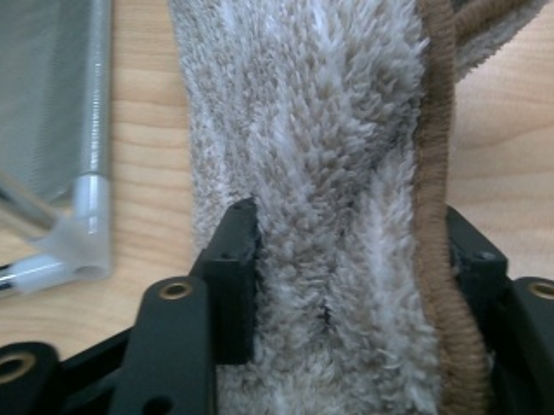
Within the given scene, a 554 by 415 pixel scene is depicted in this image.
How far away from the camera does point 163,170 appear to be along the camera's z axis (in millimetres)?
146

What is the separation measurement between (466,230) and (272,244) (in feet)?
0.139

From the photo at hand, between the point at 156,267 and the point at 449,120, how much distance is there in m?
0.098

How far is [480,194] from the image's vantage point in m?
0.115

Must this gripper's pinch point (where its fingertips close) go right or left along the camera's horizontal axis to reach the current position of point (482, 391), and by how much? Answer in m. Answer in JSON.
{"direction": "right", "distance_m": 0.019}

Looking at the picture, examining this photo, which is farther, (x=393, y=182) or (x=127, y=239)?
(x=127, y=239)

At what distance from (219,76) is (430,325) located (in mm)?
87

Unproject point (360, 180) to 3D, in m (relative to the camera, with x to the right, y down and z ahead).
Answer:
(0.017, -0.005, 0.075)

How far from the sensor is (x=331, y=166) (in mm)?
74

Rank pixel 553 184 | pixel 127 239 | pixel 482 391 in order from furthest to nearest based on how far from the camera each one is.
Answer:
1. pixel 127 239
2. pixel 553 184
3. pixel 482 391

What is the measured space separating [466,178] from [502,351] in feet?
0.223

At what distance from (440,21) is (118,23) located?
0.184 metres

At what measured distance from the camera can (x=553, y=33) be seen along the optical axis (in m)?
0.141

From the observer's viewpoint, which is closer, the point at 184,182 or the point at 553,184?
the point at 553,184

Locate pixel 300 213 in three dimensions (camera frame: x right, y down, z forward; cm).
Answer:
(0.5, 0.1, 7.7)

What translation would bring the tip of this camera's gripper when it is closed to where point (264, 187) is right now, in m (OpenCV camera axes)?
(-0.021, -0.011, -0.027)

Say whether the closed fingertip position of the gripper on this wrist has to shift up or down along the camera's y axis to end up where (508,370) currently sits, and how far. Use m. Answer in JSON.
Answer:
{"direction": "down", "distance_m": 0.022}

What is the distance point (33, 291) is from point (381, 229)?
0.118 metres

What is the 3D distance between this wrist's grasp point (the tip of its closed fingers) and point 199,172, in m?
0.048

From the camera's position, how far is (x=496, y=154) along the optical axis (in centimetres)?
12.0

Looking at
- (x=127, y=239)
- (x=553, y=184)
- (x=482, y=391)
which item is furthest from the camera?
(x=127, y=239)

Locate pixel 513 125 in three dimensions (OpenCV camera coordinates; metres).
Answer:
(0.082, -0.029, 0.124)

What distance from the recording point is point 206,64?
0.388 feet

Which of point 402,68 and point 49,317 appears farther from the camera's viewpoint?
point 49,317

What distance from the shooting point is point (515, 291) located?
0.065 meters

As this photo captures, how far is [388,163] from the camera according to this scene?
0.074 meters

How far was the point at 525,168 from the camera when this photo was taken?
0.380 ft
